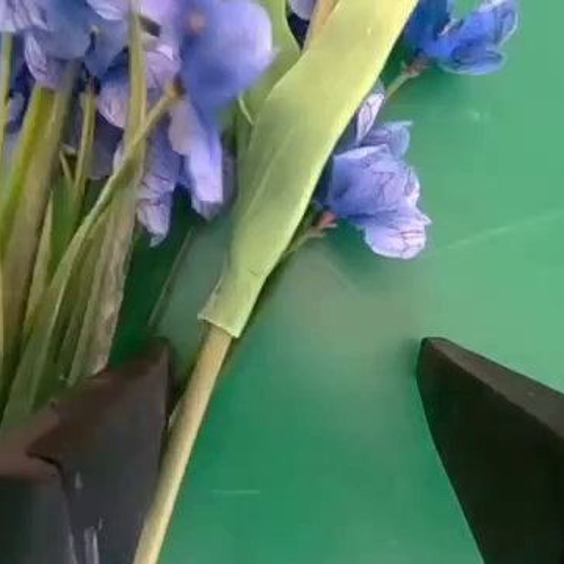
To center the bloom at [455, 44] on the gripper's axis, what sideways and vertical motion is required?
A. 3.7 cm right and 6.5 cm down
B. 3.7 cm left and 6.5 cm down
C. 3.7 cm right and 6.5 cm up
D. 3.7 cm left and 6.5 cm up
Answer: C. 3.7 cm right and 6.5 cm up
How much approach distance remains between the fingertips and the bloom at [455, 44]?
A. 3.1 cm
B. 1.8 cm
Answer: A. 3.1 cm
